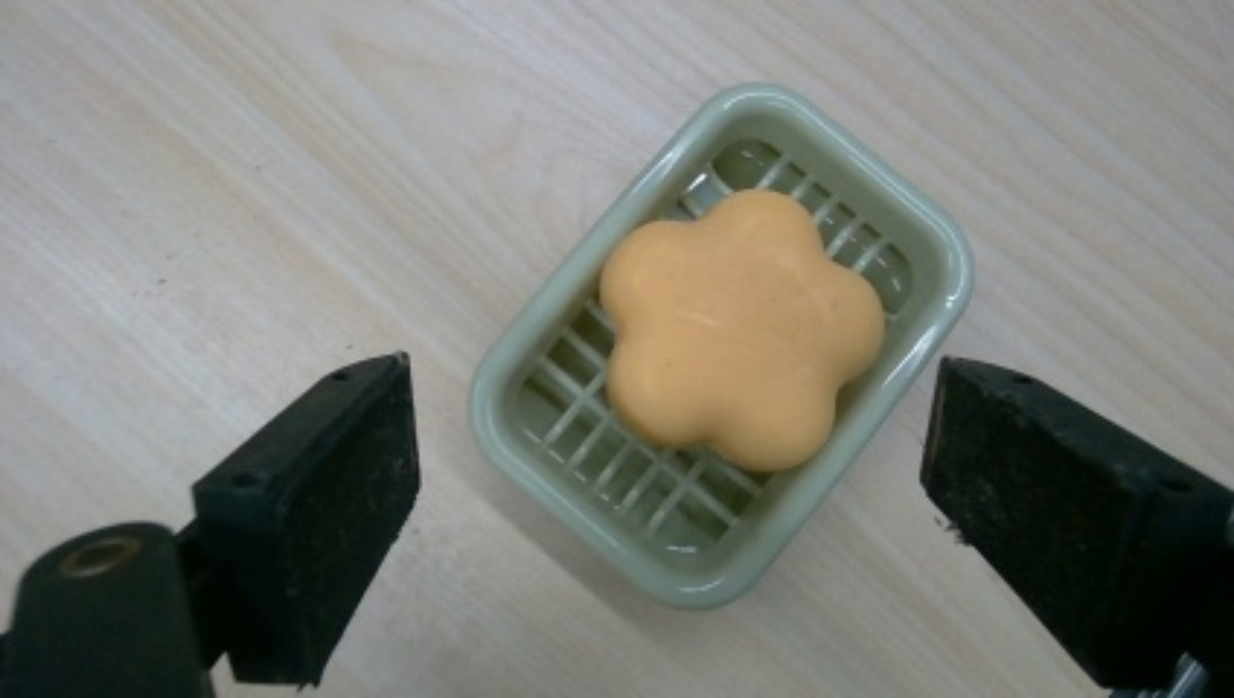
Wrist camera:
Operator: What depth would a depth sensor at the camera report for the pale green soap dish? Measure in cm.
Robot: 16.2 cm
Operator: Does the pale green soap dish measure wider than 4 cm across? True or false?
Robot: true
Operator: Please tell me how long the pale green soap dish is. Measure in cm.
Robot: 11.9 cm
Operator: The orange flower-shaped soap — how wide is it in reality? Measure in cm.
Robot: 5.7 cm
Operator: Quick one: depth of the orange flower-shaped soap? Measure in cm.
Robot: 13.5 cm
